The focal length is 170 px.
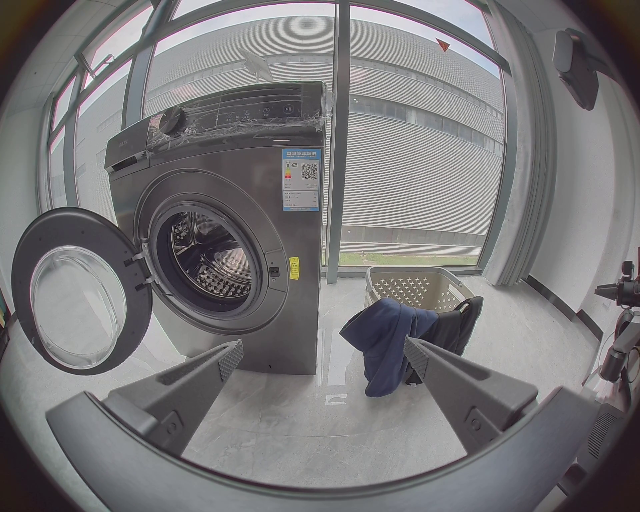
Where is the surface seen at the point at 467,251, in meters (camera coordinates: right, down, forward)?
(1.369, -0.045, 1.291)

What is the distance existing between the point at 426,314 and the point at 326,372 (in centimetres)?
43.8

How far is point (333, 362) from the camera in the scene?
2.101 feet

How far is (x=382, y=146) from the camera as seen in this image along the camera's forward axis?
921mm

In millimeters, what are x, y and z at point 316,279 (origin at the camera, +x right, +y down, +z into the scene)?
(-7, 51, 378)

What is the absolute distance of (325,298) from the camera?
1.02m

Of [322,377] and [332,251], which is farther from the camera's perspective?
[332,251]

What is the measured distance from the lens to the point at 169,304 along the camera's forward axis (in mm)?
437

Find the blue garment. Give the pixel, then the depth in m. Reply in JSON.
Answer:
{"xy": [386, 339], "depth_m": 0.427}

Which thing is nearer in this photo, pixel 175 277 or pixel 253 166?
pixel 253 166

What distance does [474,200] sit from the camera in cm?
107.8

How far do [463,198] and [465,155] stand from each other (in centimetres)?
33.2

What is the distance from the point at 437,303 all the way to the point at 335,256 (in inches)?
24.86

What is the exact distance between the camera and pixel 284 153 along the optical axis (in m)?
0.27

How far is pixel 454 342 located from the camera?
0.45m

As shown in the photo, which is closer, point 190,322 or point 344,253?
point 190,322

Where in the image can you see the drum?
(213,256)

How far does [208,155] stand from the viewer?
0.26 meters

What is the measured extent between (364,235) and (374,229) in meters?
0.08
